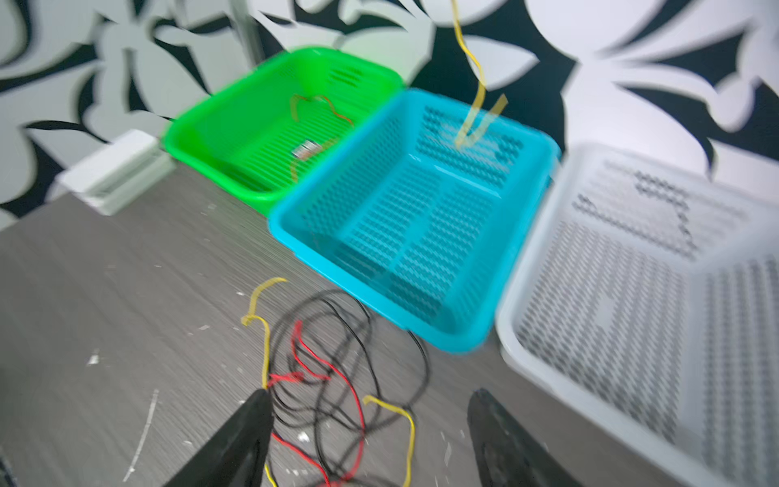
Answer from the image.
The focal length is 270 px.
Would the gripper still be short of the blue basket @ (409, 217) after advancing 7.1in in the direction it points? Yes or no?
Yes
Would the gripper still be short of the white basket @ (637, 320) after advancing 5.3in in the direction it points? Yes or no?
Yes
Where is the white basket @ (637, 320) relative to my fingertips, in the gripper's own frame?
Right: 0.336m, down: 0.149m, forward: 0.215m
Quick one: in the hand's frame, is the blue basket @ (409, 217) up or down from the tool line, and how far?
Down: 0.073m
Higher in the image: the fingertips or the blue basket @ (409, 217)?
The blue basket @ (409, 217)
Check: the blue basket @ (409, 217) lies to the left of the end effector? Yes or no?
No
